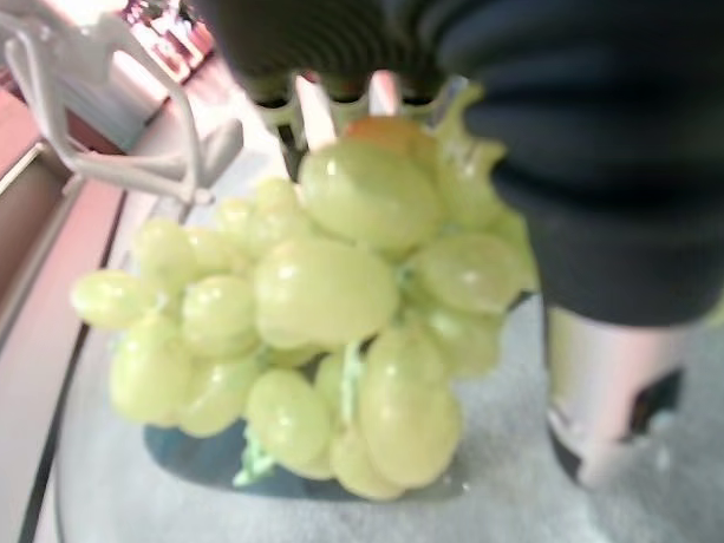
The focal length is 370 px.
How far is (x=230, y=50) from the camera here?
82 mm

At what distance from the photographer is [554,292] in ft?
0.181

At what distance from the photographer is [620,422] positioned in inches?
2.30

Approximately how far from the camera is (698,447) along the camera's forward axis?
0.223 ft

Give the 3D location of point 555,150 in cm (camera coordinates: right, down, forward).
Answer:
(2.4, -1.5, 4.6)

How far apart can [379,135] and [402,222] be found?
0.084ft

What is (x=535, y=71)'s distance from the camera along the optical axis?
1.83 inches

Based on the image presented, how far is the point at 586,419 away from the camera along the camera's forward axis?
0.203 ft

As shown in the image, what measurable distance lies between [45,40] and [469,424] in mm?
369

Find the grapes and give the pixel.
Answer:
(331, 305)

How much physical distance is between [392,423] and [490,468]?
1.12 inches

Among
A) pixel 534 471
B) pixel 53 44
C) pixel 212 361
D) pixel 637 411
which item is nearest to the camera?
pixel 637 411

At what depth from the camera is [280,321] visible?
0.290 ft

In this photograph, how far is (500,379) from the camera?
0.326ft

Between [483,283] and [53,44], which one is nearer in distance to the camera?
[483,283]

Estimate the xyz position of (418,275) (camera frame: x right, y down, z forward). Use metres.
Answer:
(0.014, 0.001, 0.092)

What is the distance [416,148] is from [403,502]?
9.5cm

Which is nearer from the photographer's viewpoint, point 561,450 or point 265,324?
point 561,450
